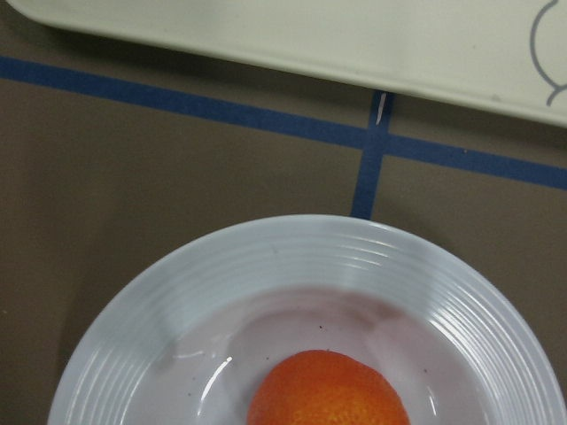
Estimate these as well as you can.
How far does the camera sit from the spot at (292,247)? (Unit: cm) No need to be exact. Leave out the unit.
16

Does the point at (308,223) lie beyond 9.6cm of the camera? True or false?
True.

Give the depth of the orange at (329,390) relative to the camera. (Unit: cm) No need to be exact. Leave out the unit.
16

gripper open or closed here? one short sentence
The gripper isn't visible in this photo, so I can't tell whether it's open or closed.

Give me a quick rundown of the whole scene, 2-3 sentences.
A white dish with a ridged rim sits on a brown surface, with an orange round fruit in it, both cut off by the bottom edge. Blue tape lines cross on the surface behind it. A cream tray-like item with a grey line drawing on it runs along the top of the view.

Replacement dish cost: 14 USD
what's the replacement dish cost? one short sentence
The replacement dish costs 14 USD.

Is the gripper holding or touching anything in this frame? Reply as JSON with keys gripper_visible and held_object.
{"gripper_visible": false, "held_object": null}

